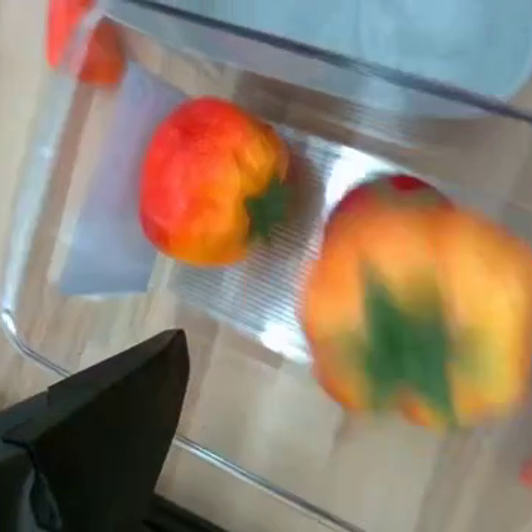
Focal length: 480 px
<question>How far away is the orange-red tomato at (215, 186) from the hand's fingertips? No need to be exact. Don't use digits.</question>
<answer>One hundred twenty-nine millimetres</answer>
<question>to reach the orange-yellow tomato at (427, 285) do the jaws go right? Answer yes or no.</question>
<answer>Yes</answer>
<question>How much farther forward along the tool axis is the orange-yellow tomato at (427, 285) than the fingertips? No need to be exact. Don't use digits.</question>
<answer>Thirty-five millimetres</answer>
